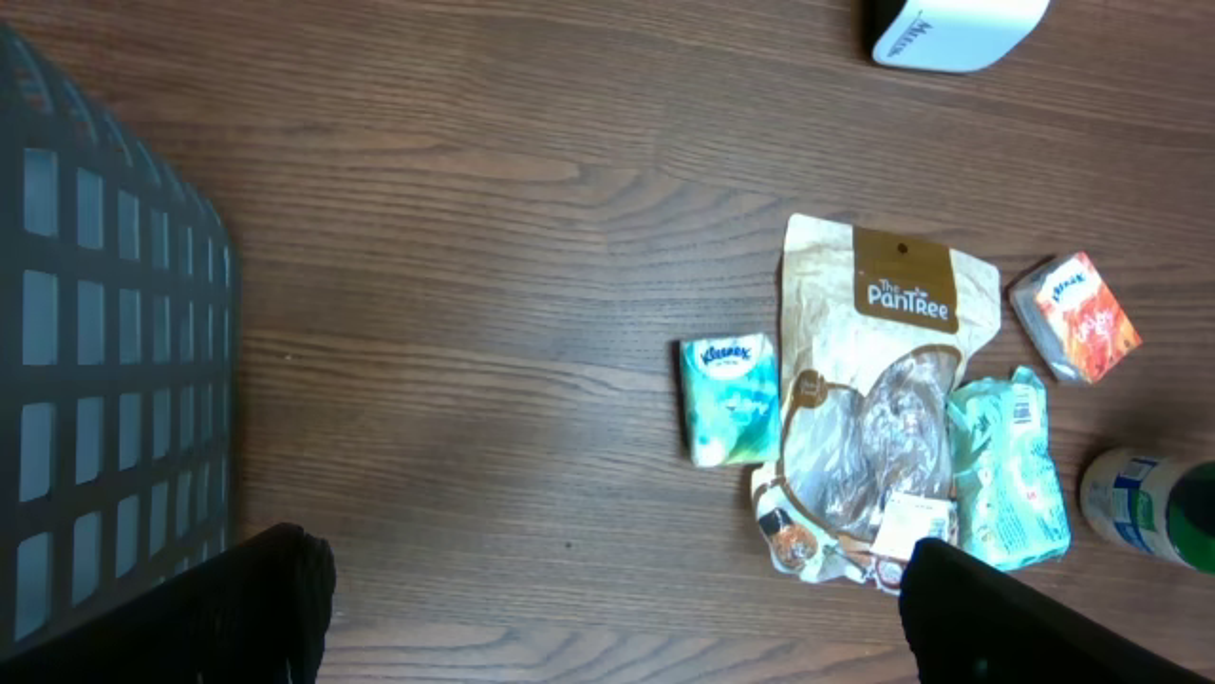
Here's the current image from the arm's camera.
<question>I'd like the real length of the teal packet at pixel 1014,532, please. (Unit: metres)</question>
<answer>roughly 0.118 meters</answer>
